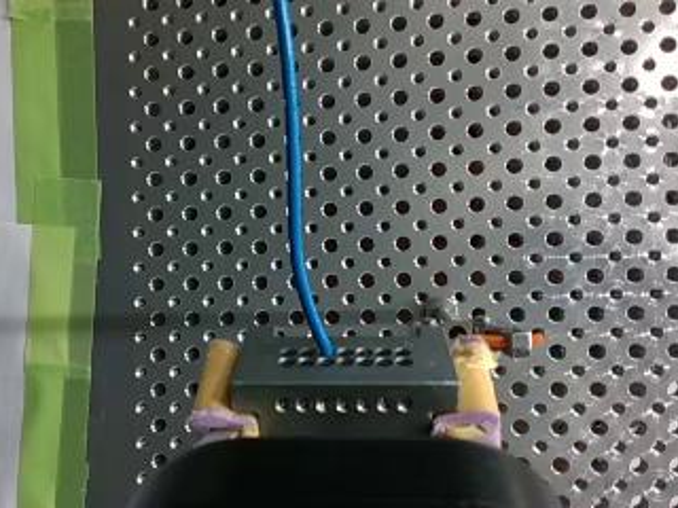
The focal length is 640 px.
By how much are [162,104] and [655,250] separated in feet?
0.902

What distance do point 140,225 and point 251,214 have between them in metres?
0.063

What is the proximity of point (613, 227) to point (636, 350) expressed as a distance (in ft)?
0.213

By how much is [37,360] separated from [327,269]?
0.174m

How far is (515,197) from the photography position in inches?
13.39

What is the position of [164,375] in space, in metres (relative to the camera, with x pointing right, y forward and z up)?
(-0.097, 0.353, -0.068)

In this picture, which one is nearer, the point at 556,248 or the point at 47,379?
the point at 556,248

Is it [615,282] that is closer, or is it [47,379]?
[615,282]

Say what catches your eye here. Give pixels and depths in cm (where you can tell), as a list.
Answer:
- blue cable (295, 159)
- perforated desk (577, 159): 33.4 cm

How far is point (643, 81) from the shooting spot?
1.089 feet

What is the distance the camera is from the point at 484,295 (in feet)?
1.100

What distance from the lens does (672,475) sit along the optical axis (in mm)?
322

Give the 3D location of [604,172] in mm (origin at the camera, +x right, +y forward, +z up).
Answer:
(137, 332, 42)

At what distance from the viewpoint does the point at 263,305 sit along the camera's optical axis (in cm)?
34.7

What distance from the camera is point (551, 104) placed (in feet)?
1.105

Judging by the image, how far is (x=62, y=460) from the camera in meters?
0.358

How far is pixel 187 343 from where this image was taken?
1.155 feet
